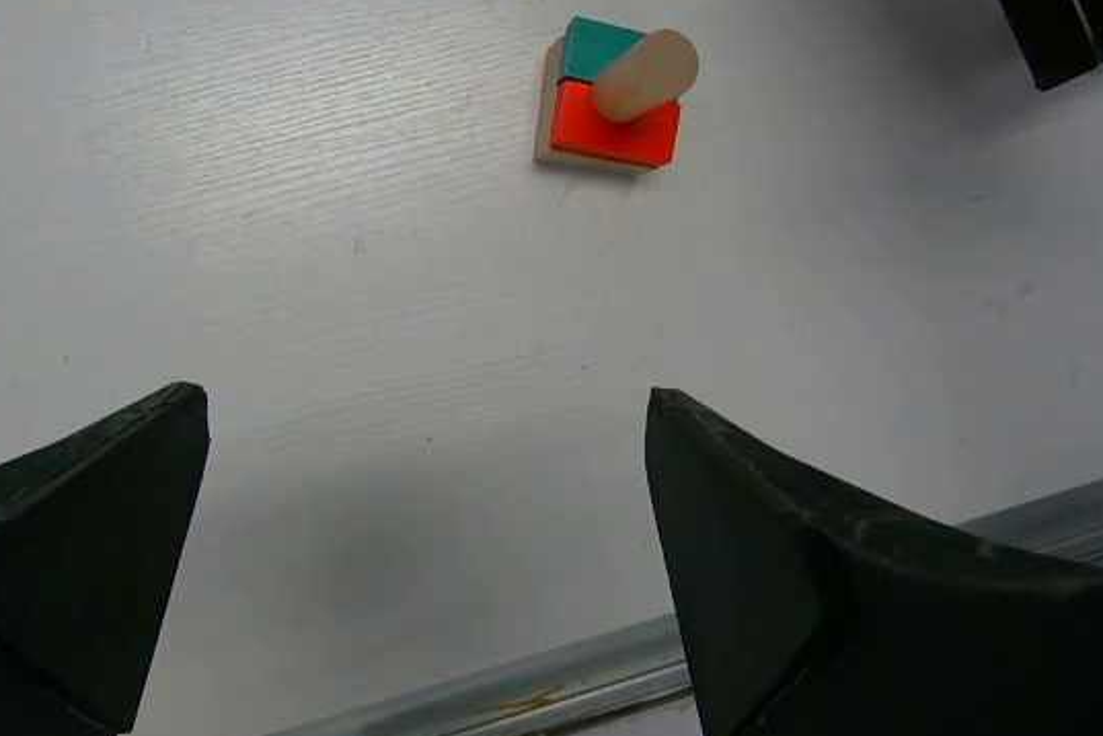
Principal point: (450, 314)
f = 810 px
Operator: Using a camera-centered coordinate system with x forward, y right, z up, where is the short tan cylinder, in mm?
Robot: (280, 72, 85)
